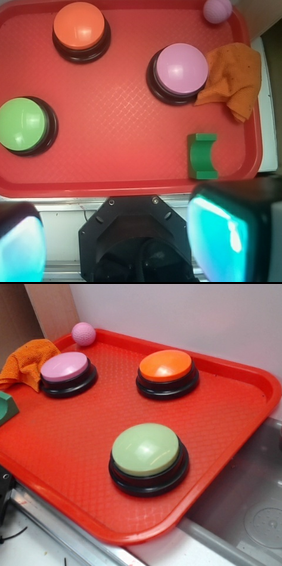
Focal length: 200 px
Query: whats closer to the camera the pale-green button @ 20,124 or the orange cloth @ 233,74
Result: pale-green button
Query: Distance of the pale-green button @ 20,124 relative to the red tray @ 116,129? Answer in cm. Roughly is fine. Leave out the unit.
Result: 13
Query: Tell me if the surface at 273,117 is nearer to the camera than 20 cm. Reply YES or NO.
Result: NO
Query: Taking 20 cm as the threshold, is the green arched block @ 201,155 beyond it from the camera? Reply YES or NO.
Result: YES
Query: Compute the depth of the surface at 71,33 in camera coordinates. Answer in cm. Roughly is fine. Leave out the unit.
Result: 25
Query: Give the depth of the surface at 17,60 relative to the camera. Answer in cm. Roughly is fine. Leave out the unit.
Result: 27
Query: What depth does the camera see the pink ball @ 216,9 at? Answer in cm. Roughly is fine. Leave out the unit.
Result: 29
